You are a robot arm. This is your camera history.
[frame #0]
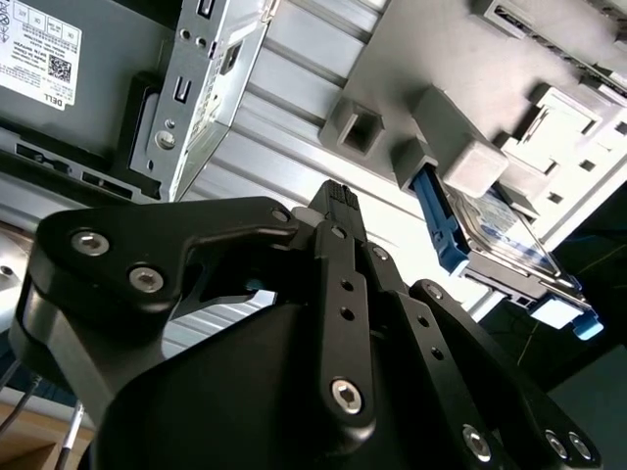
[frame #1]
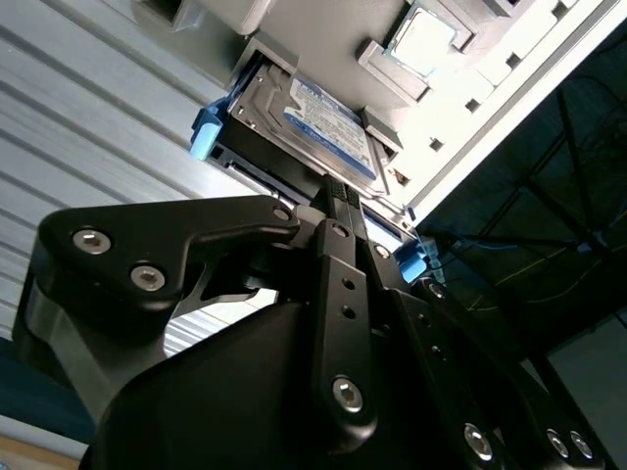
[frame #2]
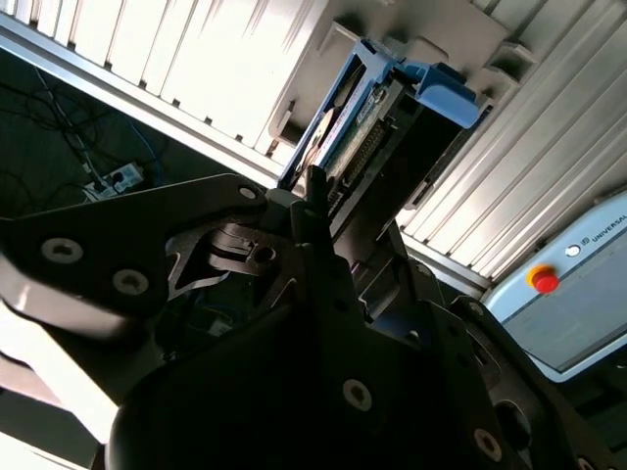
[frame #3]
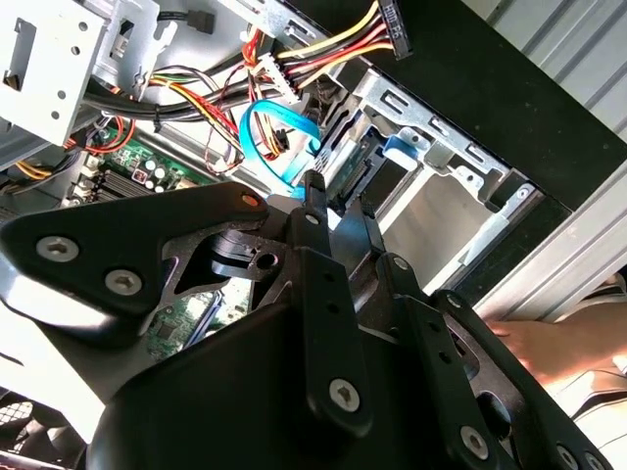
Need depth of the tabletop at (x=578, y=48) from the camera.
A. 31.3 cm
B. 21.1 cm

A. 31.3 cm

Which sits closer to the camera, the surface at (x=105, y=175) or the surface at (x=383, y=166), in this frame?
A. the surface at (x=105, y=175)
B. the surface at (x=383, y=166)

B. the surface at (x=383, y=166)

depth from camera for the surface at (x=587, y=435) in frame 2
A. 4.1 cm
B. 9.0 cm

B. 9.0 cm

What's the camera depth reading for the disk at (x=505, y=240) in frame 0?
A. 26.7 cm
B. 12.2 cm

A. 26.7 cm

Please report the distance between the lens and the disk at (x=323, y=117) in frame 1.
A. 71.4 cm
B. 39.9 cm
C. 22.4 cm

C. 22.4 cm

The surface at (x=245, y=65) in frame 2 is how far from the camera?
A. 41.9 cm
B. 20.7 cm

A. 41.9 cm

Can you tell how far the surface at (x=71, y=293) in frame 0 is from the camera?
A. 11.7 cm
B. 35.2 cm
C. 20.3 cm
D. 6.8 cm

D. 6.8 cm

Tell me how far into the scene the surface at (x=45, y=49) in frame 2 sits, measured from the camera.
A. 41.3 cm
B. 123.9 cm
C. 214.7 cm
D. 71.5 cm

A. 41.3 cm

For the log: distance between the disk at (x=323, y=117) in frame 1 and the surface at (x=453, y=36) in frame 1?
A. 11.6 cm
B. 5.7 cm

A. 11.6 cm

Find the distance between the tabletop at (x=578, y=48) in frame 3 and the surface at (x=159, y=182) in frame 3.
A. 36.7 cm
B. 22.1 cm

A. 36.7 cm

